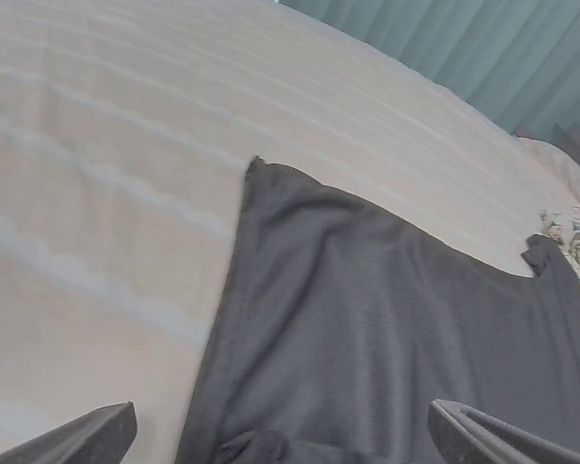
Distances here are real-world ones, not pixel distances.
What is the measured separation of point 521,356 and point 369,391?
7.69 inches

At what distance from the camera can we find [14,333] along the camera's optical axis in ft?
0.384

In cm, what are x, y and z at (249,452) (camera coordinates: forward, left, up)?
(12.4, 1.8, -10.0)

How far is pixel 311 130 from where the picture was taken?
0.373 m

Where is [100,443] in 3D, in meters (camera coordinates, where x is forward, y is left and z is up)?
(0.067, 0.052, -0.057)

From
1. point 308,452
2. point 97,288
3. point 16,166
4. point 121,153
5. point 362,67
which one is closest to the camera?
point 308,452

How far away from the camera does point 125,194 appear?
202 mm

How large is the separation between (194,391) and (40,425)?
0.072m

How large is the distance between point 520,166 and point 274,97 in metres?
0.864

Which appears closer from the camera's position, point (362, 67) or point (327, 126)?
point (327, 126)

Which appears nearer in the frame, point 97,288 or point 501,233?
point 97,288

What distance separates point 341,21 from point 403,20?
0.288 meters

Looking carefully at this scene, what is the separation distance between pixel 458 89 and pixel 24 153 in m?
1.796

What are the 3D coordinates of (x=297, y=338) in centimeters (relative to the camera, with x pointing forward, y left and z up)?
(17.8, -0.4, -6.1)

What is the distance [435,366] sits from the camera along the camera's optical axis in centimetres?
19.9

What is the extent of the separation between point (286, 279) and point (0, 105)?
29.0 centimetres

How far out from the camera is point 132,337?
0.468 feet

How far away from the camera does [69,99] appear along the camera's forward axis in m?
0.247

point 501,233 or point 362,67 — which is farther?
point 362,67

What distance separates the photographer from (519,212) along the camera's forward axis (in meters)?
0.536

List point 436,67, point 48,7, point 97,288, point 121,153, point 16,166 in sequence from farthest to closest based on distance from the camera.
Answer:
1. point 436,67
2. point 48,7
3. point 121,153
4. point 16,166
5. point 97,288

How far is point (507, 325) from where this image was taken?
10.71 inches

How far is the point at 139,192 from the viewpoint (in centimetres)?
20.9
